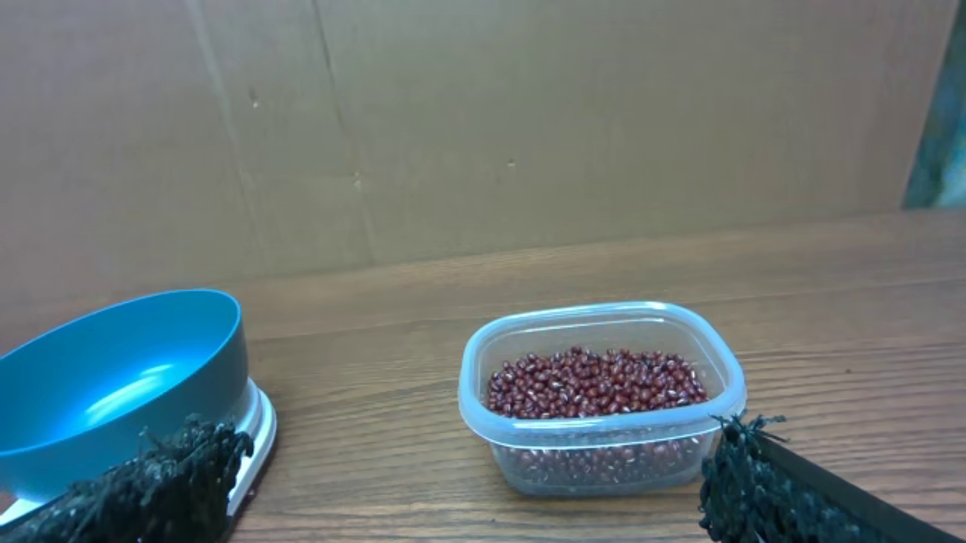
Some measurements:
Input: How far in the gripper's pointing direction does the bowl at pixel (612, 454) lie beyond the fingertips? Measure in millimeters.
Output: Estimated 120 millimeters.
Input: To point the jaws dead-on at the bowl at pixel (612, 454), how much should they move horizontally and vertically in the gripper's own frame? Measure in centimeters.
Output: The alignment correction needed for the bowl at pixel (612, 454) in gripper coordinates is 6.9 centimeters to the right and 12.3 centimeters down.
